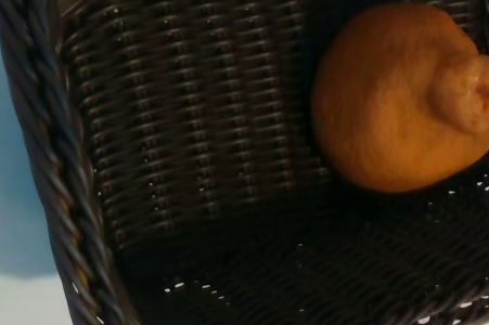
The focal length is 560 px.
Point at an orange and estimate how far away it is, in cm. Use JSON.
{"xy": [411, 105], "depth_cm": 25.7}
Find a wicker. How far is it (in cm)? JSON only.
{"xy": [211, 243], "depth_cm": 28.9}
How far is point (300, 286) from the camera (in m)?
0.263
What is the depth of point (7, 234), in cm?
27.0
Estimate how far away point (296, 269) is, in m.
0.277
